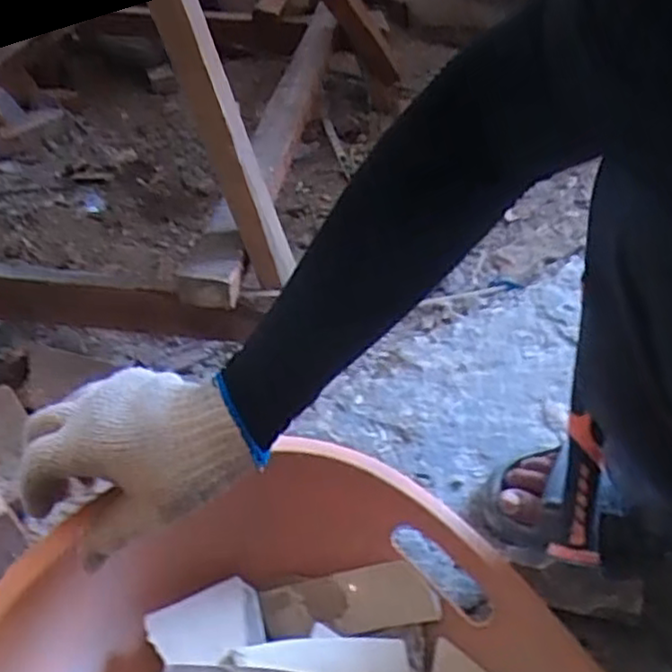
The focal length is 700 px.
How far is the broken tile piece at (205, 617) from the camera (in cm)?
53.1
